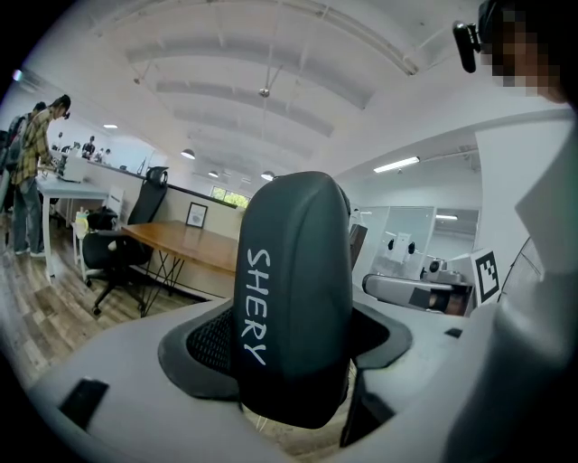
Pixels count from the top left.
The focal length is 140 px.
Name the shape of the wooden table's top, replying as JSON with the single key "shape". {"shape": "rectangular"}
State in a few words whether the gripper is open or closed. Open
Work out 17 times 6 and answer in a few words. One hundred and two
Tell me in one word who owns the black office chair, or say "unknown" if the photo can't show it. Unknown
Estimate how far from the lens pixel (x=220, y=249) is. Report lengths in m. 0.80 m or so.
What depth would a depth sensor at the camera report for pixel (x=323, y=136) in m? Somewhere near 3.33 m.
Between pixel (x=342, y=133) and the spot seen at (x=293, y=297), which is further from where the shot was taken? Pixel (x=342, y=133) is more distant.
